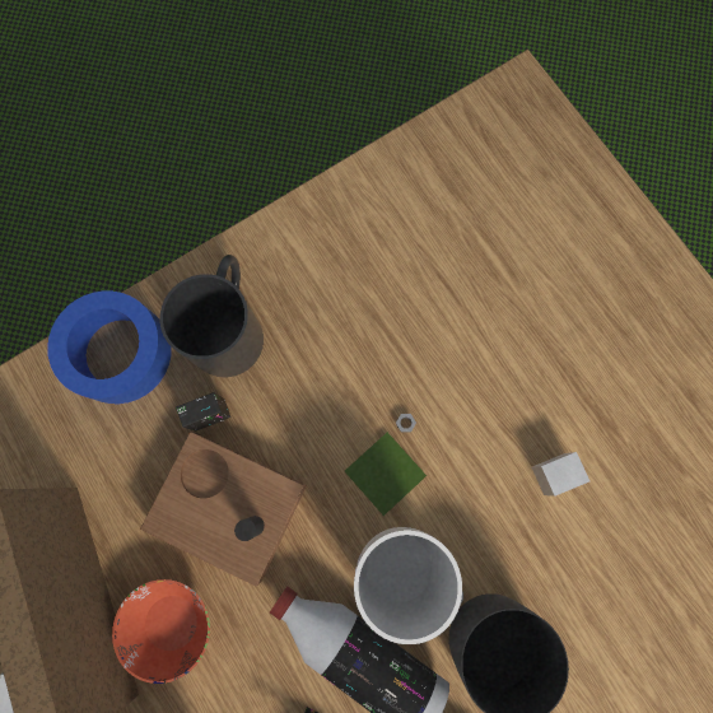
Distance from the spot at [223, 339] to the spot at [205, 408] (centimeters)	10
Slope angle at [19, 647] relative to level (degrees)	0
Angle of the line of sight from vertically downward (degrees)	11
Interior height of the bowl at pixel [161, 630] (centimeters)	3
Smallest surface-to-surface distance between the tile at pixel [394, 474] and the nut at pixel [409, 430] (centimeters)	1
